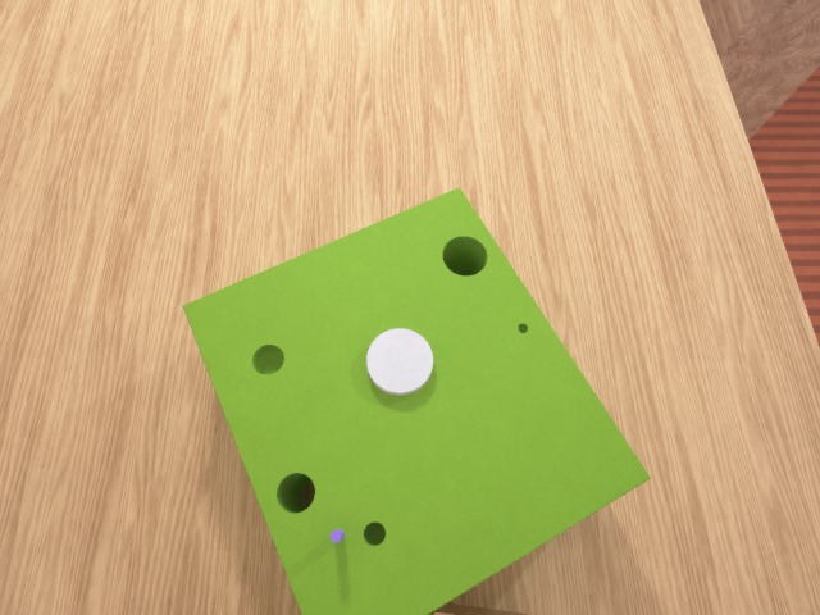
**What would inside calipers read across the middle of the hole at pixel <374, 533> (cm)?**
1cm

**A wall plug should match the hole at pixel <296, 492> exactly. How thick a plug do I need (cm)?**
2cm

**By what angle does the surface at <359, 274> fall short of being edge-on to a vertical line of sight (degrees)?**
90 deg

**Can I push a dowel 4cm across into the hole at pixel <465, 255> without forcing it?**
No

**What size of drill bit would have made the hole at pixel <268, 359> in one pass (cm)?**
2cm

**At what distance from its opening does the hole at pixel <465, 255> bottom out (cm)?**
5cm

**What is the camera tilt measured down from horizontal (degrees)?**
68 deg

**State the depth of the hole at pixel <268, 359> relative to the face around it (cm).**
1cm

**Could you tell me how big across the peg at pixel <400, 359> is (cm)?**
4cm

